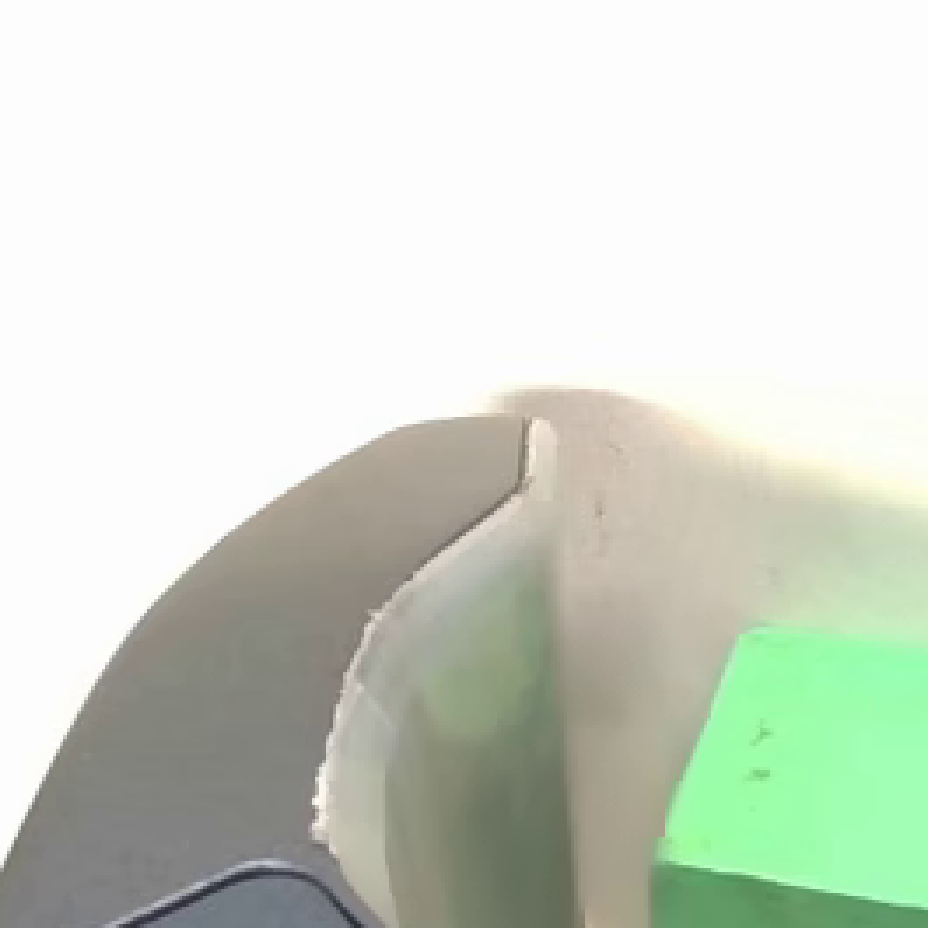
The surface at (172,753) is 7.1 cm above the tabletop.
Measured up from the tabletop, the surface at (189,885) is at 8.0 cm.
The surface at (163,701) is 6.8 cm above the tabletop.
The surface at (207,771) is 7.2 cm above the tabletop.
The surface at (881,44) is 0.0 cm above the tabletop.
